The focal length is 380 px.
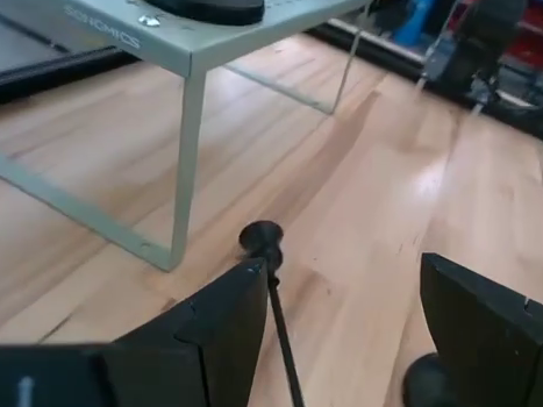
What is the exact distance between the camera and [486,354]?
6.9 centimetres

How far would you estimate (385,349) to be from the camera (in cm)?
24.5

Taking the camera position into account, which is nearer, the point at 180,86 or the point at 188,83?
the point at 188,83

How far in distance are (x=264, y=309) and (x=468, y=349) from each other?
0.163ft

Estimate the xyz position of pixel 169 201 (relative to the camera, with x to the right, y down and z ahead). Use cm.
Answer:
(-7.9, -0.1, 30.7)

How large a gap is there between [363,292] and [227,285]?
215 mm

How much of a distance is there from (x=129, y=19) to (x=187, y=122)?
0.049 meters

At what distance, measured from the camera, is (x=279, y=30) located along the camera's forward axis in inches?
8.79

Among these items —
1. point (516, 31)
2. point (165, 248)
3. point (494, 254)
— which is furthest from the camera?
point (516, 31)

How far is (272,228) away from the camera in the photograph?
27.2 centimetres

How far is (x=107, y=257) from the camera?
0.843ft

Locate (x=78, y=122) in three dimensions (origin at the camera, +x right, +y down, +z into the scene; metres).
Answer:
(-0.171, -0.072, 0.356)

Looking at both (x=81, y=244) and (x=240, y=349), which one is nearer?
(x=240, y=349)

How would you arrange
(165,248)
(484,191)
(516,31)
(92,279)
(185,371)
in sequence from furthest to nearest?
(516,31) → (484,191) → (165,248) → (92,279) → (185,371)

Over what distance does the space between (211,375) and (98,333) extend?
0.601 ft

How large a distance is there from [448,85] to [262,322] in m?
0.650

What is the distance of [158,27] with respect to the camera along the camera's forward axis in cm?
17.0

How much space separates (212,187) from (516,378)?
287mm

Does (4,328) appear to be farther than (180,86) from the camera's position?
No

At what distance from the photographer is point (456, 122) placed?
559 mm

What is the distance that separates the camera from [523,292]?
31.2 centimetres

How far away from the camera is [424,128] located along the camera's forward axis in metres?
0.517

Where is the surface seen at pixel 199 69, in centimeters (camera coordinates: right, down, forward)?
(-3.1, -5.9, 16.9)
